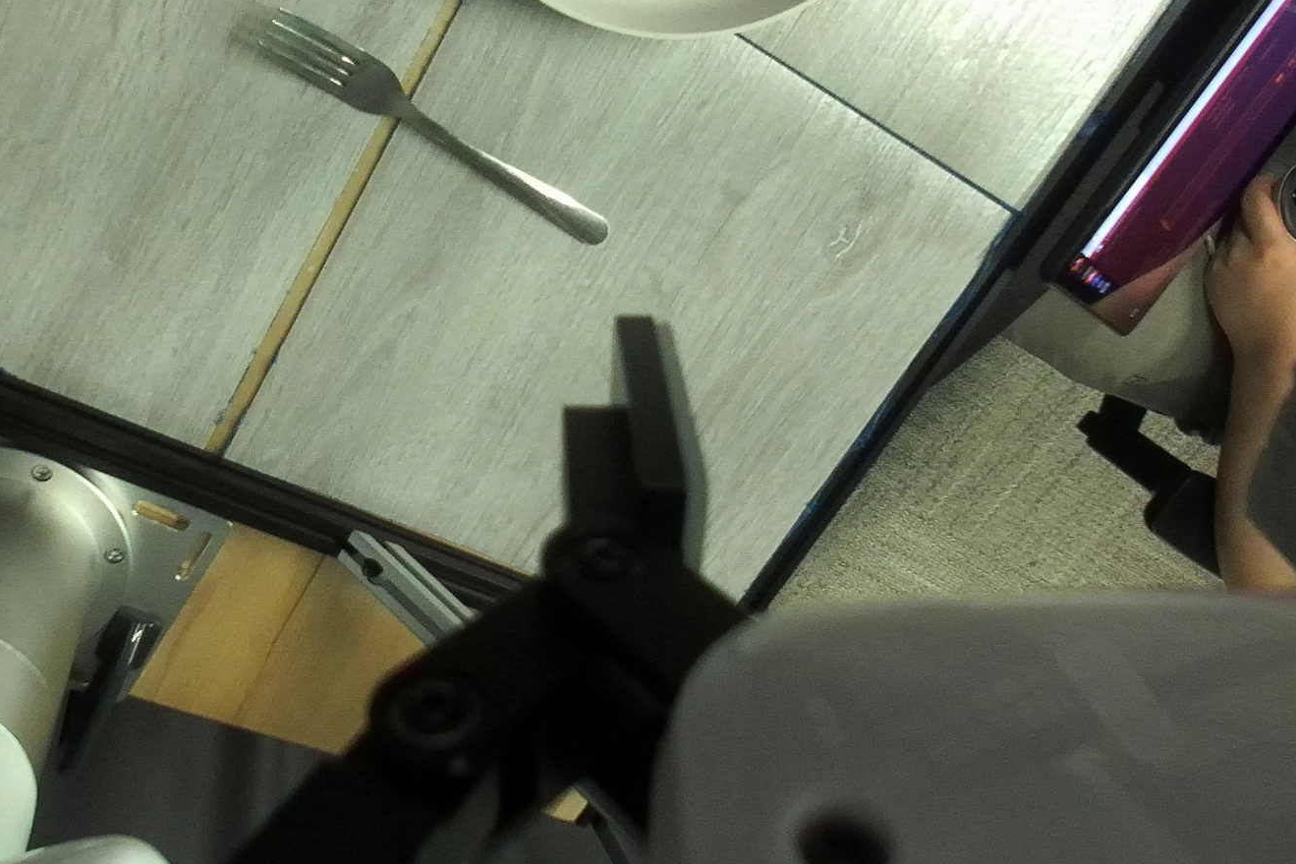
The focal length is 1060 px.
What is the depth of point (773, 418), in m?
0.575
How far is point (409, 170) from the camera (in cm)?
48.2
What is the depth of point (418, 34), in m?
0.459
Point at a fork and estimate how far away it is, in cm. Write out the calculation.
Pixel: (334, 66)
Edge pixels: (267, 26), (609, 226)
Span in the image = √((609 − 267)² + (226 − 26)²) = 396 px
Actual span ≈ 17.8 cm
Depth = focal length × actual span ÷ span in the image = 1060 × 17.8 ÷ 396 = 47.6 cm
